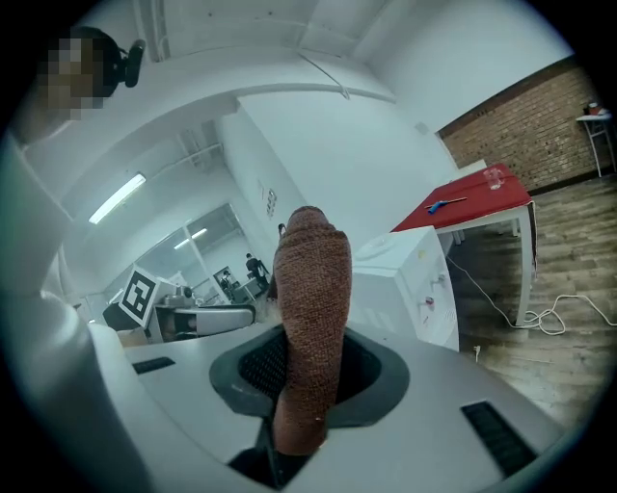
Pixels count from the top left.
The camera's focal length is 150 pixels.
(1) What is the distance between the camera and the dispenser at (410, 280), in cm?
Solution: 34.1 cm
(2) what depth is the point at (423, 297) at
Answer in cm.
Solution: 37.2 cm
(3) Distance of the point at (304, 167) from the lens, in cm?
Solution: 75.7 cm
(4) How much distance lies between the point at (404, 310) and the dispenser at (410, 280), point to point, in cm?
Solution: 8.5 cm
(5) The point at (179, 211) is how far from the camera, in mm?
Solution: 1968 mm
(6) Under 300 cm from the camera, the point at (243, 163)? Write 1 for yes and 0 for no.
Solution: 1
